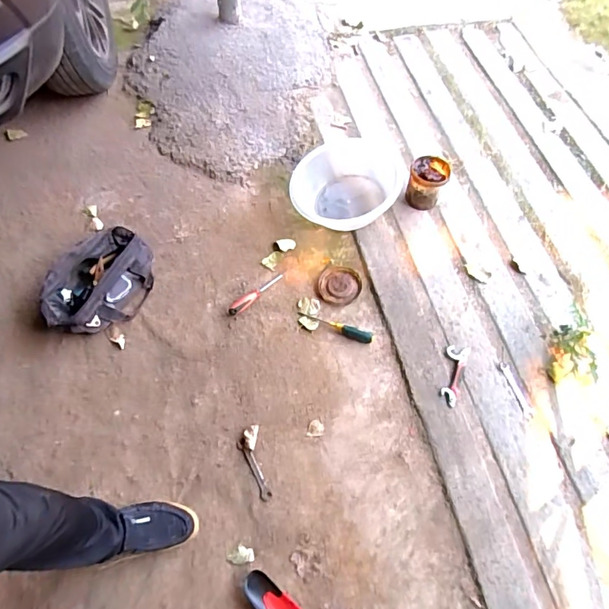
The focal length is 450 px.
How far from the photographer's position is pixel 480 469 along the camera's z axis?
1053mm

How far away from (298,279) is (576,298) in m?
0.771

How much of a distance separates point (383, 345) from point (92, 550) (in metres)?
0.792

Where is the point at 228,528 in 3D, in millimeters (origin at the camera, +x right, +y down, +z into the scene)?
(-170, 505, 1019)

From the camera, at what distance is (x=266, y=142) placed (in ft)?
5.070

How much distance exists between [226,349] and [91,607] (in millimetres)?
629

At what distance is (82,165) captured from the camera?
1584 mm

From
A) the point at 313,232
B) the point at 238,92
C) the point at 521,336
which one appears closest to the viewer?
the point at 521,336

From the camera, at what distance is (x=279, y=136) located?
1.555m

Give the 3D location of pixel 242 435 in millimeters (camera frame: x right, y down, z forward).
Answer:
(-152, 323, 1118)

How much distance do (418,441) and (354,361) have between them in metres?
0.254

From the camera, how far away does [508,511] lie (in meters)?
1.010

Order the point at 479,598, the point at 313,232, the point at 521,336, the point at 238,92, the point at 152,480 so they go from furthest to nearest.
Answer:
the point at 238,92 → the point at 313,232 → the point at 521,336 → the point at 152,480 → the point at 479,598

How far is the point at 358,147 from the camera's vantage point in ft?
4.745

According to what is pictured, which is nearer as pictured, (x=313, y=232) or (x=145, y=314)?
(x=145, y=314)

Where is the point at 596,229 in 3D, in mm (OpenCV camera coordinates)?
(878, -226, 1363)

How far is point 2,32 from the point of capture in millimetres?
1061

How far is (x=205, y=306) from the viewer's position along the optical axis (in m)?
1.303

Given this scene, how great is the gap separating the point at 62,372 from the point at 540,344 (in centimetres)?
126.9

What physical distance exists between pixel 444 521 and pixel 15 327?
3.994 feet

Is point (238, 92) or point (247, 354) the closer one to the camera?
point (247, 354)

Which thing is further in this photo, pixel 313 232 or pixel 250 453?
pixel 313 232

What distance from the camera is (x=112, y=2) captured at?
205.2 cm
